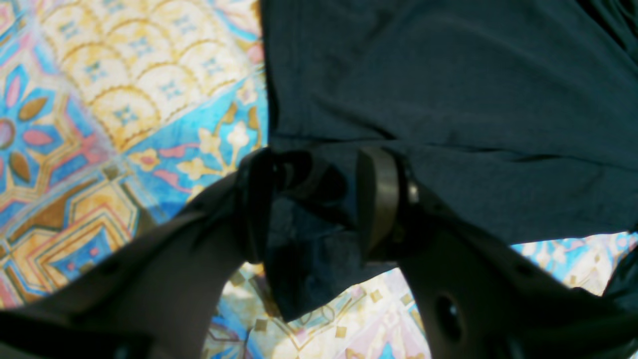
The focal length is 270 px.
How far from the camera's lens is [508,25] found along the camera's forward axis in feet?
0.711

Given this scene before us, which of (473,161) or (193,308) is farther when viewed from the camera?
(473,161)

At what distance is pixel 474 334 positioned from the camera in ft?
0.206

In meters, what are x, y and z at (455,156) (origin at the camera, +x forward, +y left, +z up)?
(0.197, -0.096, 0.019)

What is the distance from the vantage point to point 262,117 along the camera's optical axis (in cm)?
17.1

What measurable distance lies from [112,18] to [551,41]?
1.061 feet

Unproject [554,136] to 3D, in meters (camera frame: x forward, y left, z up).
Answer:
(0.218, -0.187, 0.037)

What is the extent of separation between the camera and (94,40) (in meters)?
0.152

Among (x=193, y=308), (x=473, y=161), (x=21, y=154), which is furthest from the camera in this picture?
(x=473, y=161)

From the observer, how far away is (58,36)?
0.148m

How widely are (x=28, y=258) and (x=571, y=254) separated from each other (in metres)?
0.374

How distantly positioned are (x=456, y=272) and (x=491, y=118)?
18.4 cm

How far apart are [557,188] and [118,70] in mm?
316

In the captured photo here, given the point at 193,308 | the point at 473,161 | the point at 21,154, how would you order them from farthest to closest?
the point at 473,161, the point at 21,154, the point at 193,308

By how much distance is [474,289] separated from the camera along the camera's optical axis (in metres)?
0.063

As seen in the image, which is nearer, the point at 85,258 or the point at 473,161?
the point at 85,258

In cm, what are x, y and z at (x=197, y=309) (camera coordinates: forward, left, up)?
(7.6, 3.6, -3.6)

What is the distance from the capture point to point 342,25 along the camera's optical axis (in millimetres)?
183

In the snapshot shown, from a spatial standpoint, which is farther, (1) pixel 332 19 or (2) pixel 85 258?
(1) pixel 332 19

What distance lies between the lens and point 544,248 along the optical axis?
21.7 centimetres

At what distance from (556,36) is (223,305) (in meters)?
0.332

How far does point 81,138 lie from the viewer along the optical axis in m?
0.149

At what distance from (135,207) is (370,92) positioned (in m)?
0.162
